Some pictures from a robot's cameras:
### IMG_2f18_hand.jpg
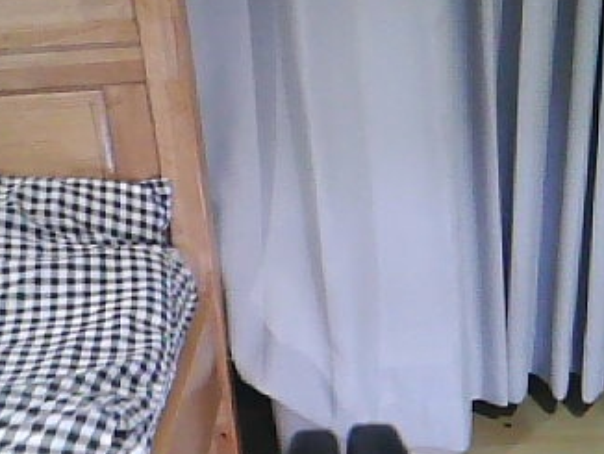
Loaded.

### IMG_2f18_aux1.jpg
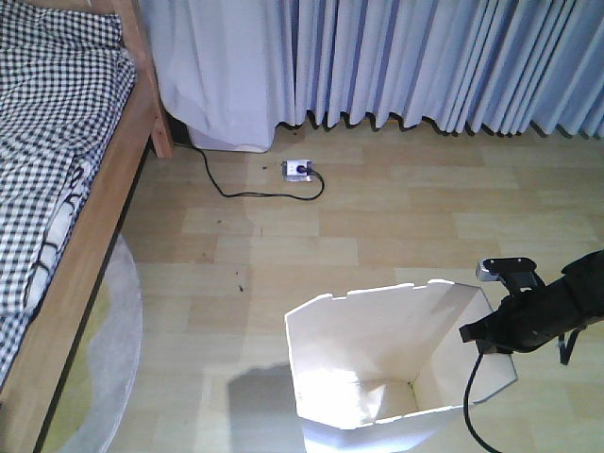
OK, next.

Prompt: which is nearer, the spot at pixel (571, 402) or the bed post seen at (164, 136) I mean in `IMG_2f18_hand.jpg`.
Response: The bed post seen at (164, 136).

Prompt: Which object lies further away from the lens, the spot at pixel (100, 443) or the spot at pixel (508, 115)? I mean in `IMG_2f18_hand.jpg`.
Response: The spot at pixel (508, 115).

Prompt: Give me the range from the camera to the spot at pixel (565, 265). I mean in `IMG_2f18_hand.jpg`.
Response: ~1.57m.

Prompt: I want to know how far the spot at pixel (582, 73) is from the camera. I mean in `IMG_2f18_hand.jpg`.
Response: ~1.45m.

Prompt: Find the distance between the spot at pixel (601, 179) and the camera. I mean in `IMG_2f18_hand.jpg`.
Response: ~1.51m.

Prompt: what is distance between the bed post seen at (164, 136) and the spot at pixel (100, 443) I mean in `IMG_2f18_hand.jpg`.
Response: ~0.60m.

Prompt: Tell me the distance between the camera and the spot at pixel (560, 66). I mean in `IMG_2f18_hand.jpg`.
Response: ~1.49m.

